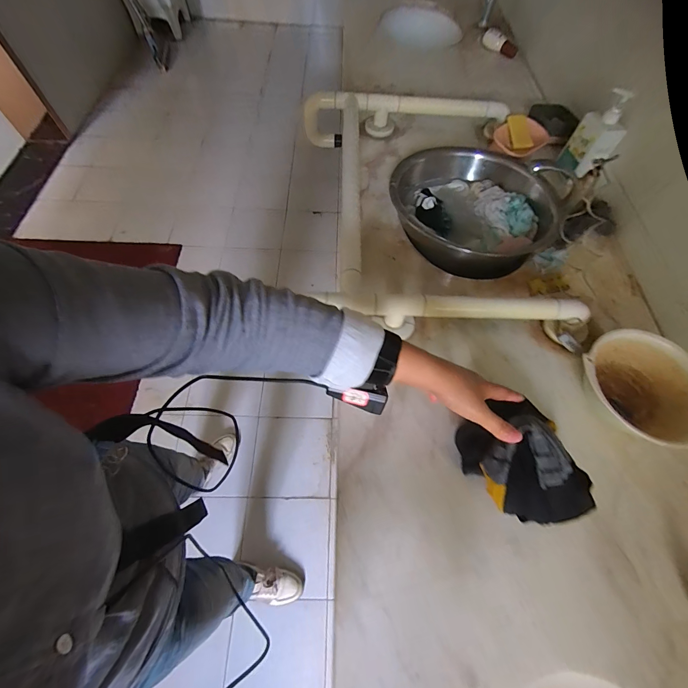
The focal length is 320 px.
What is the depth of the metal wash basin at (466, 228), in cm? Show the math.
Endpoints: (396, 212), (563, 212)
Physical span ≈ 35.8 cm
Apparent span = 563 − 396 = 167 px
Depth = focal length × physical span / apparent span = 320 × 35.8 / 167 = 68.6 cm
